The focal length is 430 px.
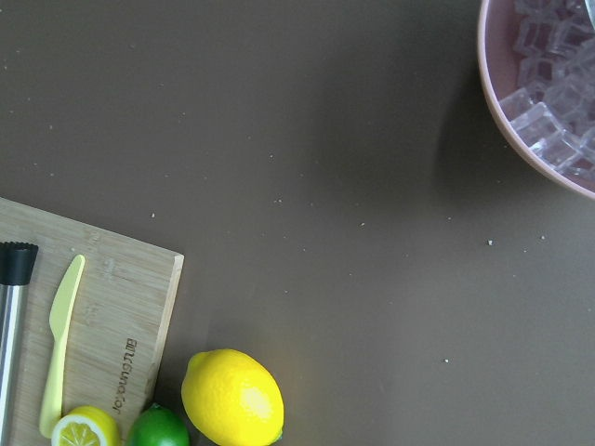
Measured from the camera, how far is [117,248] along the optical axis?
0.392 meters

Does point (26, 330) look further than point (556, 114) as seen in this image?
Yes

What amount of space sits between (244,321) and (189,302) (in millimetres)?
56

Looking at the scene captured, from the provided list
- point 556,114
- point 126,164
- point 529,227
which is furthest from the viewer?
point 126,164

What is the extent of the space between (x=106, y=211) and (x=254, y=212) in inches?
5.85

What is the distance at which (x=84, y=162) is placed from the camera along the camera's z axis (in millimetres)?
418

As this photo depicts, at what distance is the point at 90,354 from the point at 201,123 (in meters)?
0.237

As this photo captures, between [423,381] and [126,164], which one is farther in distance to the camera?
[126,164]

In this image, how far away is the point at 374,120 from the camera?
355mm

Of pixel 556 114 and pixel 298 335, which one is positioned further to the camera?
pixel 298 335

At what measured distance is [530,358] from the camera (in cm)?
33.0

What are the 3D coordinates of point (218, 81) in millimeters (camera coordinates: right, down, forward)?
(-72, -126, 386)

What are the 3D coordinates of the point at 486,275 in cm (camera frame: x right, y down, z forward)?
(14.7, 4.2, 33.7)

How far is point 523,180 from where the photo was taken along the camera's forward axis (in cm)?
33.0

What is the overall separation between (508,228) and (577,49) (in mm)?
131

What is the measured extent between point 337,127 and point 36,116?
30.5 cm

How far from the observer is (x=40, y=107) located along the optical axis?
429mm

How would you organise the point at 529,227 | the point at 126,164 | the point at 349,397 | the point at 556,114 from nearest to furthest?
the point at 556,114 < the point at 529,227 < the point at 349,397 < the point at 126,164

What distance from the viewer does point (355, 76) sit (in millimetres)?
359

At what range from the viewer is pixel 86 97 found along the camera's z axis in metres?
0.417

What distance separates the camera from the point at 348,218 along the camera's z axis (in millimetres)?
361

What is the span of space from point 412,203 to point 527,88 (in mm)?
115

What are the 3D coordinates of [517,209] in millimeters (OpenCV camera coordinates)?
(168, -9, 331)
